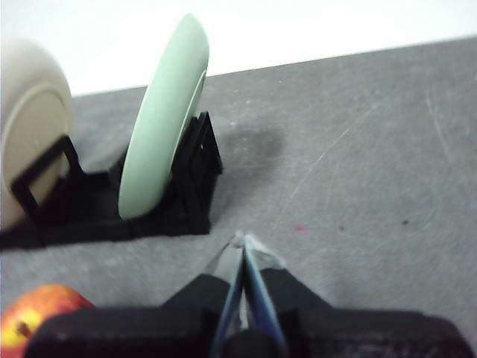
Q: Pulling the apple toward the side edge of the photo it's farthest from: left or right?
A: Right
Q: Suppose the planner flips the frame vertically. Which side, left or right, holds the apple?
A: Left
